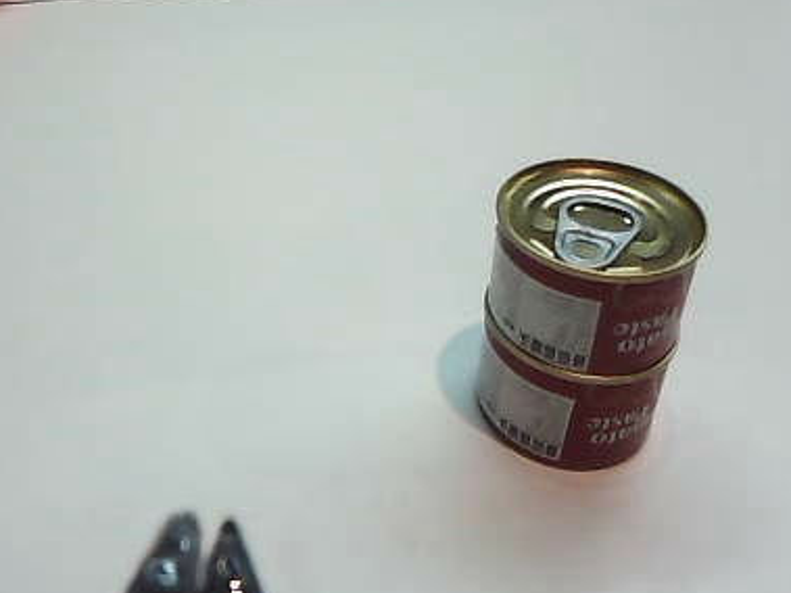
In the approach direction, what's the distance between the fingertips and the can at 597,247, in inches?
6 inches

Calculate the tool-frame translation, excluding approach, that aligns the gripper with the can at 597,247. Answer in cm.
9 centimetres to the right; 5 centimetres down

